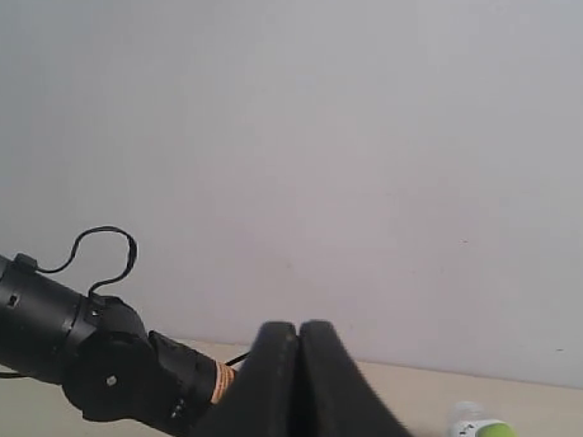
camera depth of the spot at pixel (313,158)	29 inches
d(the spot at pixel (492,149), the spot at pixel (26,84))	25 inches
the spot at pixel (229,163) depth from viewpoint	31 inches
foreground pick, the spot at pixel (492,149) vs the spot at pixel (371,325)	the spot at pixel (492,149)
the spot at pixel (308,399) z-depth	4 inches
